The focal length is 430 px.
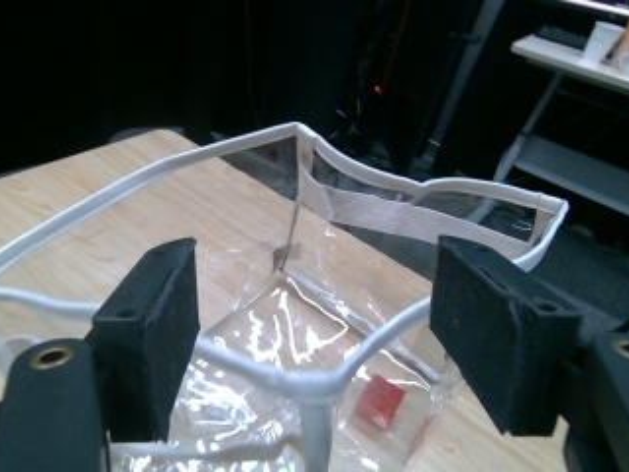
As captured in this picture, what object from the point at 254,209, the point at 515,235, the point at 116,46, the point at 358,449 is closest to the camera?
the point at 515,235

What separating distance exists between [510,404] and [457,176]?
2150 mm

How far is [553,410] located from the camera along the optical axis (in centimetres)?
7.4

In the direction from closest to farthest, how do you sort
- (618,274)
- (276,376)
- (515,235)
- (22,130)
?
(276,376), (515,235), (22,130), (618,274)

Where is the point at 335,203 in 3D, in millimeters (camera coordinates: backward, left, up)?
(-305, -14, 23)

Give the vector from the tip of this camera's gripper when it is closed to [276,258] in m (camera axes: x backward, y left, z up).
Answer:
(-0.308, 0.038, -0.016)

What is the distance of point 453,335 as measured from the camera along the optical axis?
0.094 meters

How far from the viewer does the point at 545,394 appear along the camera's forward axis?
7.3 centimetres

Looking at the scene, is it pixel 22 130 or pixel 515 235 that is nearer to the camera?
pixel 515 235

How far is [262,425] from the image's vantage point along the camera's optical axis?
33.1 cm

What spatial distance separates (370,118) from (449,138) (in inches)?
14.88

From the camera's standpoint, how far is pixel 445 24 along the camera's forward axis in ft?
5.219

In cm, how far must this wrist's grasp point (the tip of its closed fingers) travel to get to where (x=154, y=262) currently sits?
4.3

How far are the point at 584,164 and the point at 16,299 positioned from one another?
1.976 m

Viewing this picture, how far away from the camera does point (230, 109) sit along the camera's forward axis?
1.746 m

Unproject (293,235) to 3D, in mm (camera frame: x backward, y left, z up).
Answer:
(-404, 20, 1)

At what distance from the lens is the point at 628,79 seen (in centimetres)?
121.9

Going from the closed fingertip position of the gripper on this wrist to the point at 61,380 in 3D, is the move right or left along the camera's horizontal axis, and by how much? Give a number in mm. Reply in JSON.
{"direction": "left", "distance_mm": 34}

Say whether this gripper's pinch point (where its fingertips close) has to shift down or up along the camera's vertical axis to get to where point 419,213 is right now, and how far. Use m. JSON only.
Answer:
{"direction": "up", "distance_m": 0.023}

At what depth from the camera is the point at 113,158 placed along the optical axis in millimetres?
573

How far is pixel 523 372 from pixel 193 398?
1.024 feet

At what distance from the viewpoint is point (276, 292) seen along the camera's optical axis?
443 millimetres

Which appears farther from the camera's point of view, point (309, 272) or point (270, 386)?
point (309, 272)

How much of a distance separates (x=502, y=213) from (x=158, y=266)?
266 millimetres

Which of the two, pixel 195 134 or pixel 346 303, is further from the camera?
pixel 195 134

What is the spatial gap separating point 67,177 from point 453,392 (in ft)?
1.648

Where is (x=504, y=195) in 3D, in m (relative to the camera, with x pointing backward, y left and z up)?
(-0.287, -0.122, 0.026)
